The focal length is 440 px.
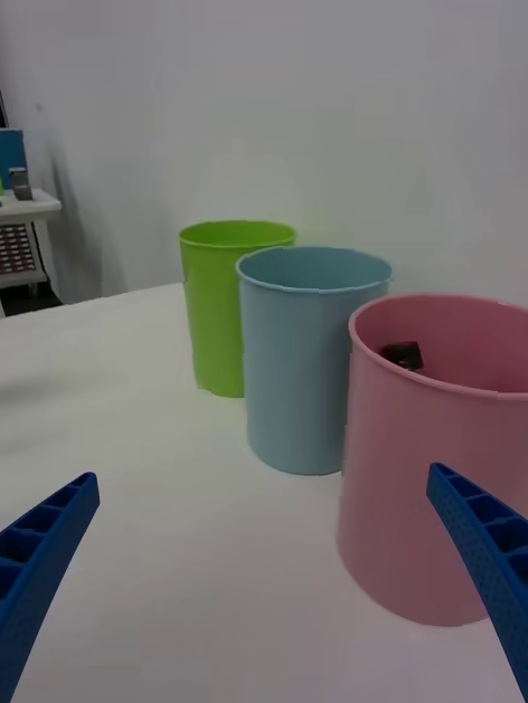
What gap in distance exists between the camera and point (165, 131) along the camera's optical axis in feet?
3.24

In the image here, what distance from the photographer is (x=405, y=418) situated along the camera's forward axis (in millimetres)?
277

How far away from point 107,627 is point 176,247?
911 millimetres

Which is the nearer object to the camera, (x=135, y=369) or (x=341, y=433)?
(x=341, y=433)

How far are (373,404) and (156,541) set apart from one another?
255 mm

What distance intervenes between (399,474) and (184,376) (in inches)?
17.83

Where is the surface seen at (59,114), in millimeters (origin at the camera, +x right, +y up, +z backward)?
(-812, 944, -1736)

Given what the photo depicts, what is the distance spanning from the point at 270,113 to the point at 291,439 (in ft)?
1.63

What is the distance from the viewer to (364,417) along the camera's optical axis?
0.31 metres

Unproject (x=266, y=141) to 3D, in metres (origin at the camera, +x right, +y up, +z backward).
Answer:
(0.004, 0.332, -0.695)

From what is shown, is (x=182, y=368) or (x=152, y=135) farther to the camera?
(x=152, y=135)

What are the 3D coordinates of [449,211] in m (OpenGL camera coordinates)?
(0.197, 0.148, -0.467)

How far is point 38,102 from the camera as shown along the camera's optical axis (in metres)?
1.98

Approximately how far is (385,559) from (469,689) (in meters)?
0.10

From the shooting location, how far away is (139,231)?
4.281ft

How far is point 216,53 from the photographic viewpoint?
746 mm

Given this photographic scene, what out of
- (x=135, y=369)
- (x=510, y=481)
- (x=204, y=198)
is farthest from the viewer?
(x=204, y=198)

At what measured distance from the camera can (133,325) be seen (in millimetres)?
861

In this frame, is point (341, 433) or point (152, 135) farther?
point (152, 135)

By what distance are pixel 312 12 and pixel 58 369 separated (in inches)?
24.51

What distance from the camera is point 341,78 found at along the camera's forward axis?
54.0 centimetres

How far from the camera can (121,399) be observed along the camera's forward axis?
2.071ft

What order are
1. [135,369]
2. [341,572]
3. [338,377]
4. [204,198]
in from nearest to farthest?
[341,572] → [338,377] → [135,369] → [204,198]
